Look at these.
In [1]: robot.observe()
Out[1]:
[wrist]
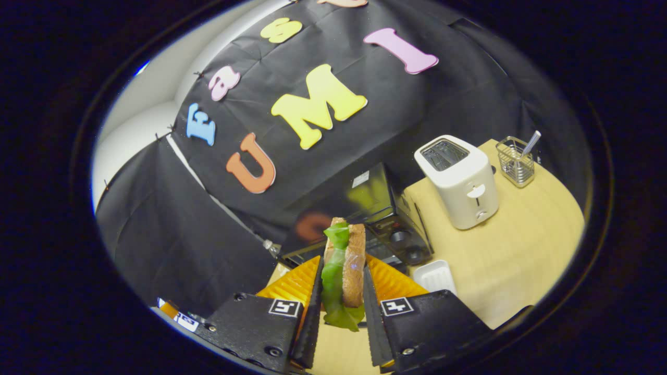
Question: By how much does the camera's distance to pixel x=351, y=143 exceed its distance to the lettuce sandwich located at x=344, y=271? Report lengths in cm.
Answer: 49.4 centimeters

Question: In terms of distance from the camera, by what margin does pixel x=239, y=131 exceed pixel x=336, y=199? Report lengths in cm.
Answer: 24.1 centimeters

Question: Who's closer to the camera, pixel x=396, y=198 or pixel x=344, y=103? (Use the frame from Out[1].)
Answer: pixel x=396, y=198

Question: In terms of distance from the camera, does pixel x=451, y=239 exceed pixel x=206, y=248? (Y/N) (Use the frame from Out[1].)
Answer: N

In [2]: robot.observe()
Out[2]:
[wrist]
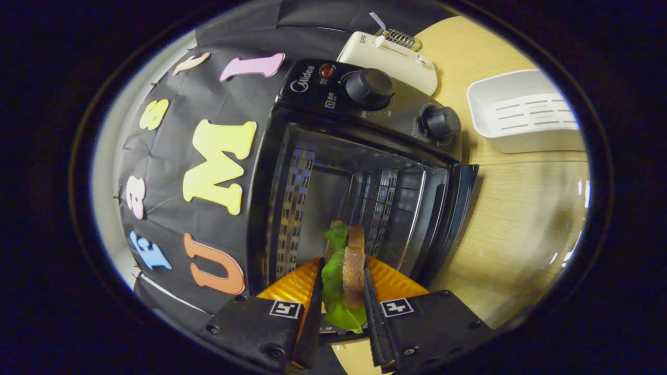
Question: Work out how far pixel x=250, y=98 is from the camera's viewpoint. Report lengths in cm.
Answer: 42.4 centimeters

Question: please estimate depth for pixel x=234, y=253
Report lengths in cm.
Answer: 45.9 centimeters

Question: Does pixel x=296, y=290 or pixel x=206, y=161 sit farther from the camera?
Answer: pixel x=206, y=161

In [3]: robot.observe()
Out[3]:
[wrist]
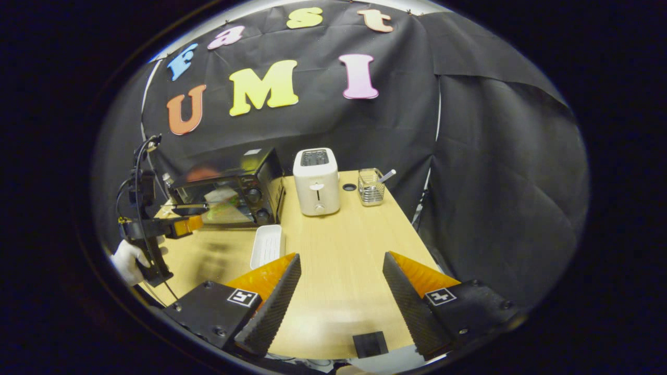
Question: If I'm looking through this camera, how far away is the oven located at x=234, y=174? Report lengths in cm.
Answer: 34.3 centimeters

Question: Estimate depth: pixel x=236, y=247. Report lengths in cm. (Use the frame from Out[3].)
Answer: 37.9 centimeters

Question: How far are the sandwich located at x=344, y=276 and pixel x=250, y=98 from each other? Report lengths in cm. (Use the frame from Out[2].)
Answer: 60.5 centimeters

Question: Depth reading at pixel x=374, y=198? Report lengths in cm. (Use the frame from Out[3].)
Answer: 50.3 centimeters

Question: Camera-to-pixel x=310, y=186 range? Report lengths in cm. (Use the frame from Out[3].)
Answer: 43.0 centimeters

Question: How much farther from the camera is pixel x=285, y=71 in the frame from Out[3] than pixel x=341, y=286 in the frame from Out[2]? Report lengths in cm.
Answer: 43.9 centimeters

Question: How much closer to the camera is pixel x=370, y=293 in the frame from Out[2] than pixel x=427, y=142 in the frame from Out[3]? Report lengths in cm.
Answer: 66.2 centimeters

